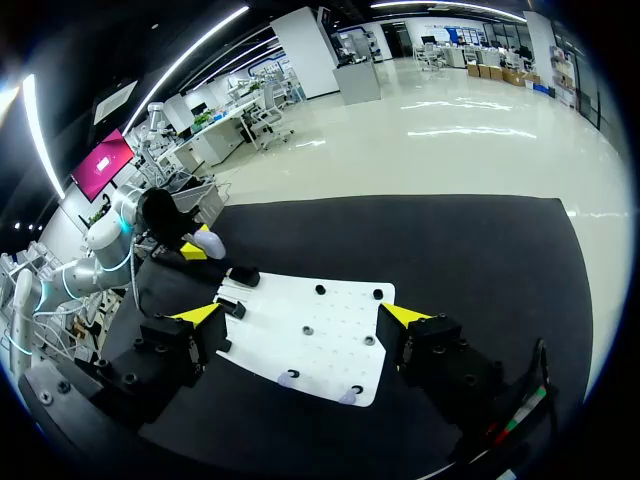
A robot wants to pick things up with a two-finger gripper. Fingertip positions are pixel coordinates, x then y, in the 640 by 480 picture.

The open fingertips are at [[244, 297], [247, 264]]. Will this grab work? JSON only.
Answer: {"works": true}

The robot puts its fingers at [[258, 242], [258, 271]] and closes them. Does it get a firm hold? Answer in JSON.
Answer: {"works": false, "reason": "finger_hits_object"}

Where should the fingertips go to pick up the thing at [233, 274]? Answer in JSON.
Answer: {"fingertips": [[250, 297], [252, 263]]}

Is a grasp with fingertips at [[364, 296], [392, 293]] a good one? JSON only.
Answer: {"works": true}

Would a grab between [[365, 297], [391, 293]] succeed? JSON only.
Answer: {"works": true}

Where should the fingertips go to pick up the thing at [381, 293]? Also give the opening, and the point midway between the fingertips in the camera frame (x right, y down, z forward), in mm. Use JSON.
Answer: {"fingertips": [[360, 295], [396, 293]], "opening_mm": 48, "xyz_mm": [91, 79, 254]}

